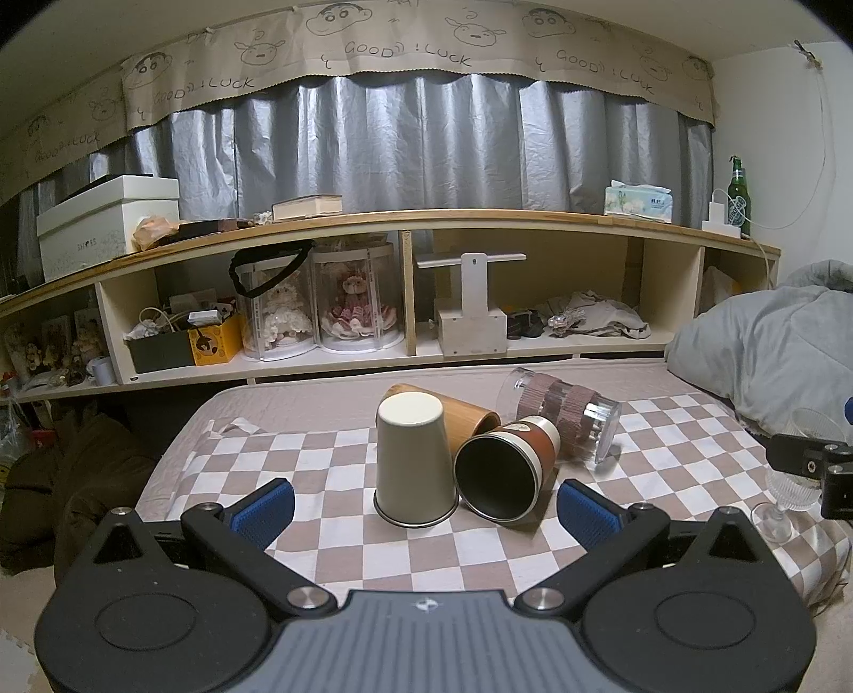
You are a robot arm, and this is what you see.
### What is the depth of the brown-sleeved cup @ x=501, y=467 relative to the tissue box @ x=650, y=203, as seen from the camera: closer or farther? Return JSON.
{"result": "closer"}

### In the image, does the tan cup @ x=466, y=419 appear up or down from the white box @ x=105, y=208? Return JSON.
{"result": "down"}

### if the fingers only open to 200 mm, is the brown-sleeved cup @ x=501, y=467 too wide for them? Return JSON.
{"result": false}

